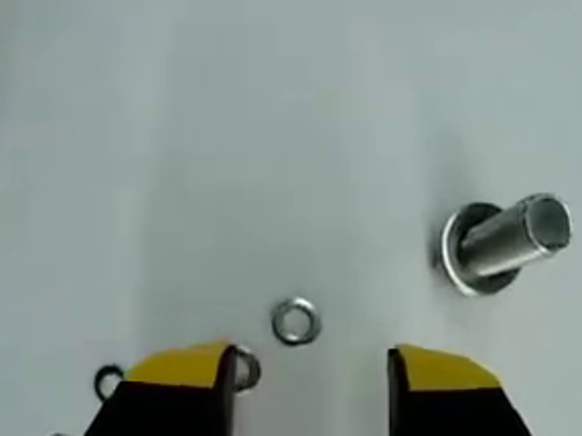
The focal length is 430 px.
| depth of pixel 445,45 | 19.1 cm. |
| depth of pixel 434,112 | 18.3 cm. |
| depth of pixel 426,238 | 17.0 cm. |
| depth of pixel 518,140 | 17.8 cm. |
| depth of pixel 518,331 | 15.9 cm. |
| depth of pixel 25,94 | 19.1 cm. |
